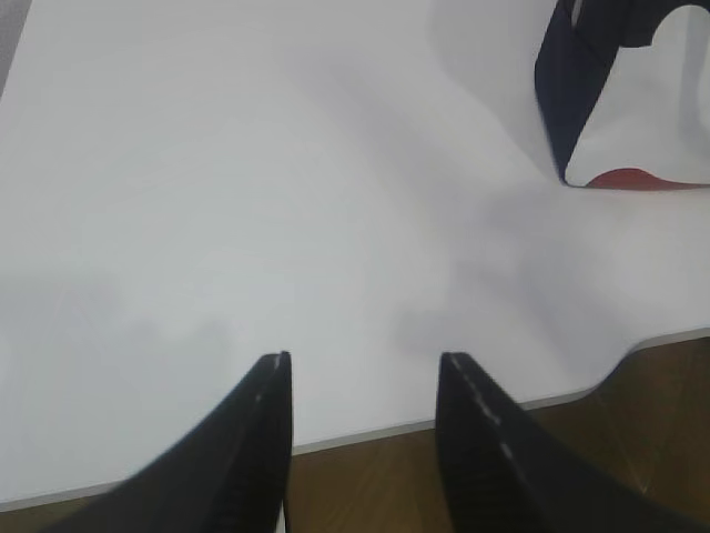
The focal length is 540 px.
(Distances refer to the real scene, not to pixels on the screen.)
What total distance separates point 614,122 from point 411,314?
15.6 centimetres

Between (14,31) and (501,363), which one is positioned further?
(14,31)

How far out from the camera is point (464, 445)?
0.096 m

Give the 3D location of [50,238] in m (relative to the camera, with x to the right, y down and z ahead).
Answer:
(-0.177, -0.007, 0.314)

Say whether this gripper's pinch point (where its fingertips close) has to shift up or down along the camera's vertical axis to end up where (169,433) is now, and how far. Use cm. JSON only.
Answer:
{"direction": "down", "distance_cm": 5.1}

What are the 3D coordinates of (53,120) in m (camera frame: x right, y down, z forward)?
(-0.207, -0.088, 0.373)

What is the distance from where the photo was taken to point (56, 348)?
27.4 centimetres

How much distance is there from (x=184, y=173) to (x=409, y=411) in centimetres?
20.4

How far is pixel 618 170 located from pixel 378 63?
19.6cm

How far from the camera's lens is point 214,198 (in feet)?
1.097

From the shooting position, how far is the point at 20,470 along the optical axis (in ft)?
0.785

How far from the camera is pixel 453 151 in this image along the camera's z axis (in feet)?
1.202

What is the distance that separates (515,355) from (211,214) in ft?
0.624

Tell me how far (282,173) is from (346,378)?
0.473 feet

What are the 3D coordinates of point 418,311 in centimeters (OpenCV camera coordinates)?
(3.2, 3.2, 29.0)

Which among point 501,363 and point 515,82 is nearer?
point 501,363

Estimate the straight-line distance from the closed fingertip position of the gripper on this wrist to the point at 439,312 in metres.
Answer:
0.175

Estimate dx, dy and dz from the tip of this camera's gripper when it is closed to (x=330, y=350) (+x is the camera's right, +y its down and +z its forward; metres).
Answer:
(-0.017, 0.018, 0.155)

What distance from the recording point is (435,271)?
1.003 feet

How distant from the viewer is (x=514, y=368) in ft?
0.894

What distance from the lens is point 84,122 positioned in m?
0.373

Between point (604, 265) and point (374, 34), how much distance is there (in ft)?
0.861

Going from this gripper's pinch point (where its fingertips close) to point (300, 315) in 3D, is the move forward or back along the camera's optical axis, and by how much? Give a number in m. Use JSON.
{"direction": "forward", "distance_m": 0.166}

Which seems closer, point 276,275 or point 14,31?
point 276,275

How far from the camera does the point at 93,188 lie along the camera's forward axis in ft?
1.106
